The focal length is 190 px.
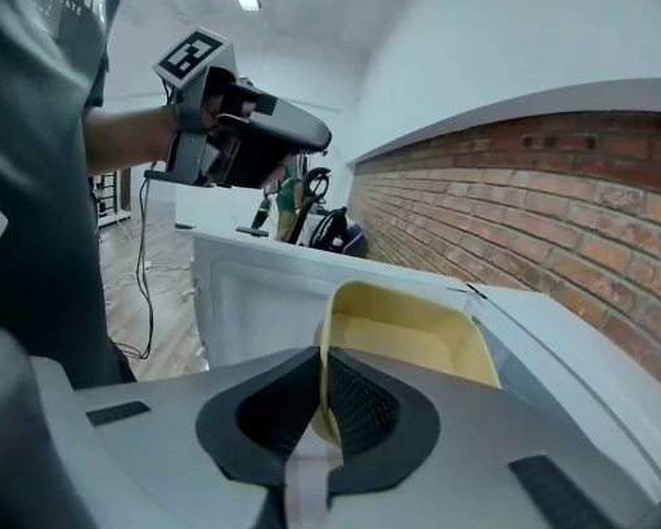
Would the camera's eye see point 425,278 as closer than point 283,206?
Yes

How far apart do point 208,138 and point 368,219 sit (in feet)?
5.308

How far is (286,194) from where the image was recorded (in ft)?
5.788

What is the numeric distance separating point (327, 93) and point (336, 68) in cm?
42.7

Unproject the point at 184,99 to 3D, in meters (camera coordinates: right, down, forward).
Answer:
(-0.119, -0.131, 0.102)

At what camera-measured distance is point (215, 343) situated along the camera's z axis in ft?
0.795

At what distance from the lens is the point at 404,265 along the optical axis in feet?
3.266

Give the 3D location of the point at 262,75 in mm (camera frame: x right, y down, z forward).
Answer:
(-958, -2651, 1940)

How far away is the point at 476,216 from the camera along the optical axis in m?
0.561

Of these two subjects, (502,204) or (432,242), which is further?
(432,242)

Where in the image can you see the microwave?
[592, 371]

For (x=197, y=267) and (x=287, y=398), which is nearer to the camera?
(x=287, y=398)

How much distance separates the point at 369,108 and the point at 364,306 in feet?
6.926

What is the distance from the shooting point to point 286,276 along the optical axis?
0.661 ft

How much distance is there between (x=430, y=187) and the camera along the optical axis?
33.02 inches

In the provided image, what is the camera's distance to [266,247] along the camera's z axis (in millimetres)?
189

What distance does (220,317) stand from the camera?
8.84 inches

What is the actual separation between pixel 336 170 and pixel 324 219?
125.5 cm
